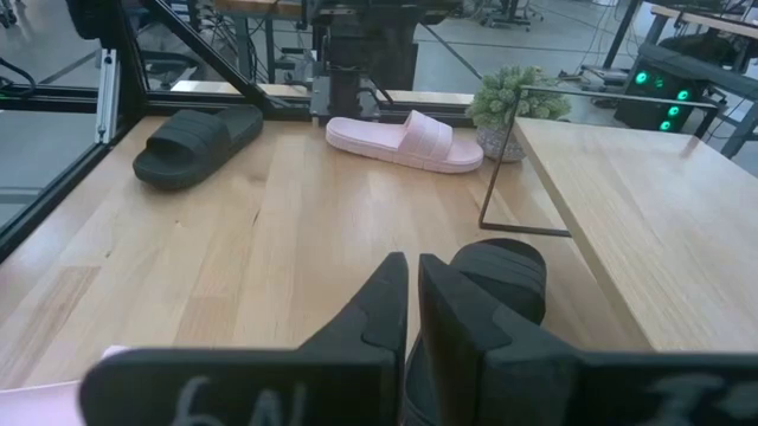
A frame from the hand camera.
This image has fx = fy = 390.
Input: Still short of the black slide @ <503, 278> after the jaws advance 10 inches straight ahead?
Output: No.
Input: Side offset from my fingertips to the black slide @ <503, 278>?
Output: Right 3.8 inches.
Input: In this camera frame, is the black slide @ <503, 278> above or below where the gripper is pointing, i.e. should it move up or down?
Output: Down.
